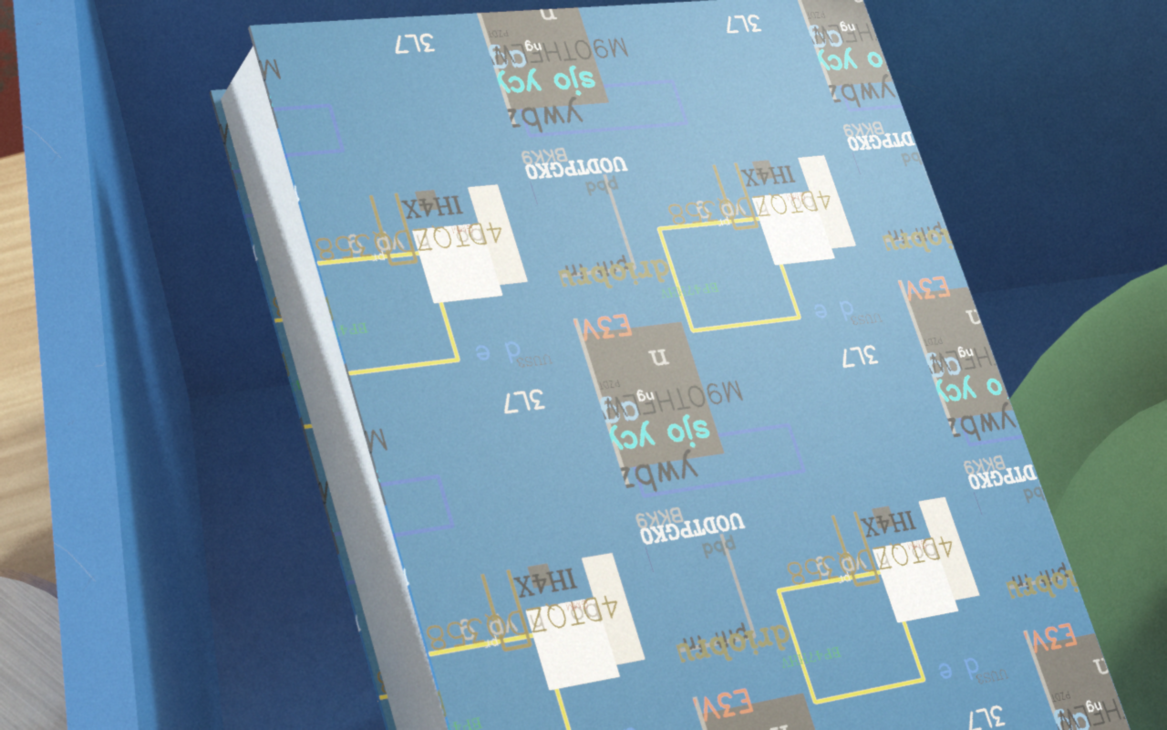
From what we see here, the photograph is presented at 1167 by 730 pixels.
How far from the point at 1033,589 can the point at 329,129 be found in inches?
6.25

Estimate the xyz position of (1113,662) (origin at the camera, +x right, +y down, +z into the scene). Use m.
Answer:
(0.114, 0.064, 0.582)

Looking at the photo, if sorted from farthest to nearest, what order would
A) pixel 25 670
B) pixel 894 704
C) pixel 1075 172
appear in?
pixel 1075 172
pixel 25 670
pixel 894 704

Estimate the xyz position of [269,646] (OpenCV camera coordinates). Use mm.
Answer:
(-79, 70, 676)

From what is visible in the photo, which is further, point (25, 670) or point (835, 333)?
point (25, 670)

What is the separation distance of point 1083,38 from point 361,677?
0.235 m

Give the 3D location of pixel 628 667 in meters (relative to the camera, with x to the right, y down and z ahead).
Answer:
(0.008, 0.053, 0.469)

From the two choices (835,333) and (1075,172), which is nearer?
(835,333)

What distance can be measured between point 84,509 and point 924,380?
16.7cm

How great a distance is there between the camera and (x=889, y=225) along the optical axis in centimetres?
53.5

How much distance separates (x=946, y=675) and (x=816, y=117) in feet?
0.382

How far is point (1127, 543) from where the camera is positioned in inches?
22.82

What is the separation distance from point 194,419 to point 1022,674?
10.90 inches

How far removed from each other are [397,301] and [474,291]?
15 millimetres

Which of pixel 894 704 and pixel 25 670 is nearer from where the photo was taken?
pixel 894 704

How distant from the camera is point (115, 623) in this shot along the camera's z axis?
444 millimetres

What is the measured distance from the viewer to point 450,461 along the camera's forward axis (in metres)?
0.472

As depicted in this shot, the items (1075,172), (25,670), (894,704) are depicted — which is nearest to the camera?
(894,704)

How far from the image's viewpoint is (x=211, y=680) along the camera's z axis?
642mm

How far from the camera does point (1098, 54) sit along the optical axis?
0.635 meters

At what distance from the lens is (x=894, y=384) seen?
519mm

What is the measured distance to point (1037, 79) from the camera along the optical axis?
0.640 metres

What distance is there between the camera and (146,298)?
0.593 meters
